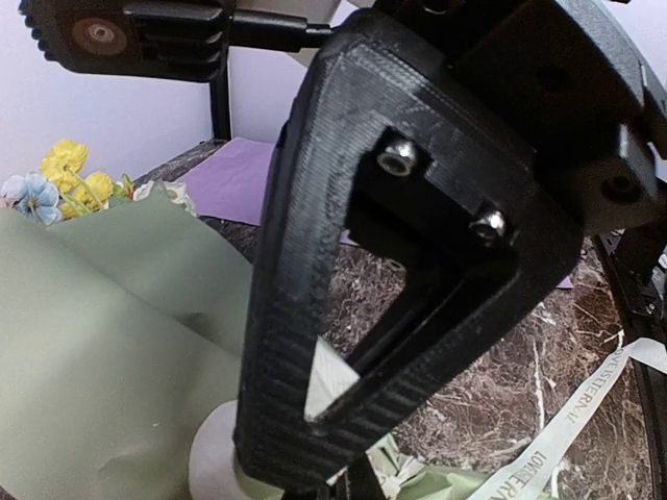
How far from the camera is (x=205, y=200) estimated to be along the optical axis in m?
0.463

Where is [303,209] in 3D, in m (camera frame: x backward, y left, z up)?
(-0.052, 0.003, 0.006)

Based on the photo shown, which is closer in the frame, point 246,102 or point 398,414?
point 398,414

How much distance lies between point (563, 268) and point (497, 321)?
0.70 inches

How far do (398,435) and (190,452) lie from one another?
0.151m

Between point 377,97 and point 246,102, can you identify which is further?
point 246,102

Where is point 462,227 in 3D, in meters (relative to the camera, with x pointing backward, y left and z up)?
(-0.063, -0.026, 0.004)

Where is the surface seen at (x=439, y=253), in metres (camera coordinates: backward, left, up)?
(-0.083, -0.028, 0.000)

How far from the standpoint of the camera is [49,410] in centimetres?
8.8

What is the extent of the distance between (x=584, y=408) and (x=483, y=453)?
0.340 ft

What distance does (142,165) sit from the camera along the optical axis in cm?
57.4

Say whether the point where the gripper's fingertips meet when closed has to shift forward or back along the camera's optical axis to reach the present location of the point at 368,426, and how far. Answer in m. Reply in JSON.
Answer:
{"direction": "back", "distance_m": 0.033}

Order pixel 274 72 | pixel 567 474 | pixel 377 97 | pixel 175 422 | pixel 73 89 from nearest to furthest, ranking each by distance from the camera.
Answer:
pixel 377 97, pixel 175 422, pixel 567 474, pixel 73 89, pixel 274 72

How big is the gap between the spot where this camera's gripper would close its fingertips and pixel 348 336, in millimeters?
194

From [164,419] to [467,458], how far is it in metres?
0.191

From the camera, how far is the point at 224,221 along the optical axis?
422 mm

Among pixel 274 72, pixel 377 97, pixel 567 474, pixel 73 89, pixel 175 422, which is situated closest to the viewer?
pixel 377 97

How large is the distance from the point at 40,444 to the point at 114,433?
1.10 inches

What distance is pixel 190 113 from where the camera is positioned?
655mm

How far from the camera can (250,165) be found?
1.829 ft

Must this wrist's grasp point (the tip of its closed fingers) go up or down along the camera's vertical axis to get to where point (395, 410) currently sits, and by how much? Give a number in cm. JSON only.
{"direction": "up", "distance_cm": 2.5}

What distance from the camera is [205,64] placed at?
7.4cm

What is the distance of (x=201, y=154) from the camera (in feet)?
1.980

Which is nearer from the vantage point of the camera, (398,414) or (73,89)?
(398,414)

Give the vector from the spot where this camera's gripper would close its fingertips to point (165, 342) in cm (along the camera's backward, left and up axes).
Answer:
(-4.5, 6.9, 1.6)

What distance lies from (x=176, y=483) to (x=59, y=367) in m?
0.060

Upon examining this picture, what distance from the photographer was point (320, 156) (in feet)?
0.166
